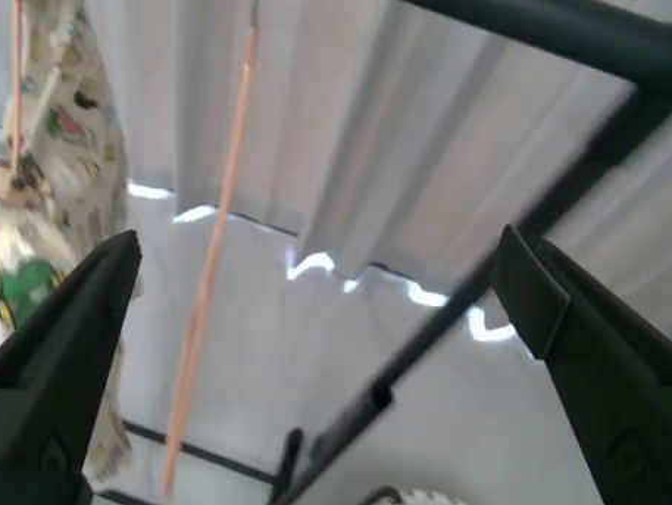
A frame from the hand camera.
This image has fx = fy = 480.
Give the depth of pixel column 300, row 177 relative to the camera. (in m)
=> 1.28 metres
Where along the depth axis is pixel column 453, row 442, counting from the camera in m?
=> 1.26 metres
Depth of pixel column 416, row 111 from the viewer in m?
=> 0.99 metres
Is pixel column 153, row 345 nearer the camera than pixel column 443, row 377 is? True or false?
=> True
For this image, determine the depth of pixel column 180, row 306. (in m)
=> 1.24 metres
